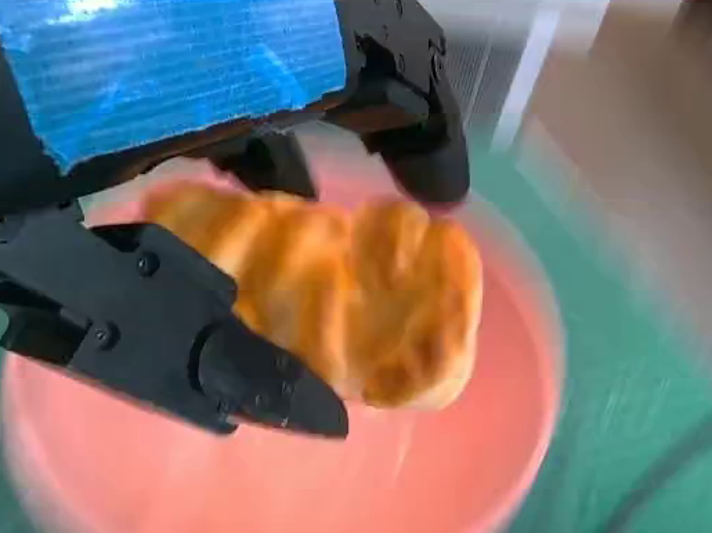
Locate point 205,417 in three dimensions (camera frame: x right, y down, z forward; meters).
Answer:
(-0.025, 0.025, 0.091)

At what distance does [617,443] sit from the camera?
0.29 meters

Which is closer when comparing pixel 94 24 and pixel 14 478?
pixel 94 24

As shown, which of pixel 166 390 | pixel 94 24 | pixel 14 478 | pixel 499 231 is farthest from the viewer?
pixel 499 231

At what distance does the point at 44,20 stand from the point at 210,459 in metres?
0.22

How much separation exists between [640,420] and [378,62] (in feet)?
0.93

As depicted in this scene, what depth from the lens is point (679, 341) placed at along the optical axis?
35.0 centimetres

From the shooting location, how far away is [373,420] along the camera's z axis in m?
0.26

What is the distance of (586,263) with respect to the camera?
15.43 inches

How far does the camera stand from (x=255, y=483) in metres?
0.24

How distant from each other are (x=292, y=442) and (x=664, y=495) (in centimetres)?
19.2

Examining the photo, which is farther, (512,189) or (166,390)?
(512,189)

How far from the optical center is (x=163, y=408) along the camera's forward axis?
0.09m

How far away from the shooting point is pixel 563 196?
1.455ft

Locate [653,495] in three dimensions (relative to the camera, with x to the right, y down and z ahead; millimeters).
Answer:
(151, 116, 276)

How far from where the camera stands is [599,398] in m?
0.31

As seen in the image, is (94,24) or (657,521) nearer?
(94,24)

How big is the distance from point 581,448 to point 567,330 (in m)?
0.08

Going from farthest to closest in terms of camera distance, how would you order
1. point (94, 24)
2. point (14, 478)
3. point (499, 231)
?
point (499, 231), point (14, 478), point (94, 24)

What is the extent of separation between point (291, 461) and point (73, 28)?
0.729 feet

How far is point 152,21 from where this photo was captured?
5.9cm

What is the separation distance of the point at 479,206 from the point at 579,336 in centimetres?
12.8

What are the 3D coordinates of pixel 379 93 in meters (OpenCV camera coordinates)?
(0.005, -0.036, 0.111)
